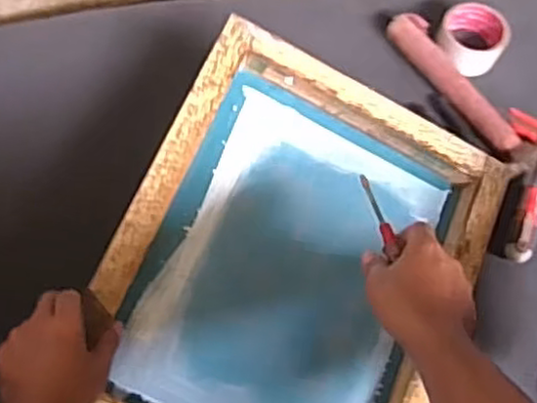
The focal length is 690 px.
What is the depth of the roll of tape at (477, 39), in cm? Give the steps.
Opposite edges: (473, 1), (473, 77)
Actual size ~ 10.6 cm
Apparent size = 77 - 1 = 76 px
Distance = focal length * actual size / apparent size = 690 * 10.6 / 76 = 96.2 cm
